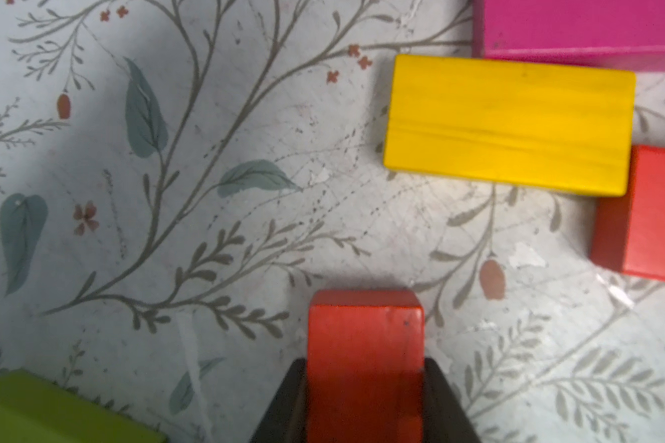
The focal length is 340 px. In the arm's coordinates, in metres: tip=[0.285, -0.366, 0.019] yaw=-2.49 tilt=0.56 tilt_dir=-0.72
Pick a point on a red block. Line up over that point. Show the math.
Red block: at (364, 343)
Going straight down, the gripper lands at: (360, 375)
Offset right in the image ≈ 0.003 m
Offset up in the image ≈ 0.014 m
Image right, in the arm's axes = (cos(yaw), sin(yaw)) = (cos(-2.49), sin(-2.49)) = (-0.795, -0.606)
Image up, in the arm's axes = (-sin(yaw), cos(yaw)) = (0.606, -0.795)
Move = offset right × image right + offset up × image up = 0.003 × (-0.795, -0.606) + 0.014 × (0.606, -0.795) = (0.006, -0.013) m
New position = tip + move = (0.285, -0.366) + (0.006, -0.013) = (0.291, -0.379) m
Distance to move = √(0.006² + (-0.013)²) = 0.014 m
Already lined up (within 0.02 m)? 0.014 < 0.02, so yes
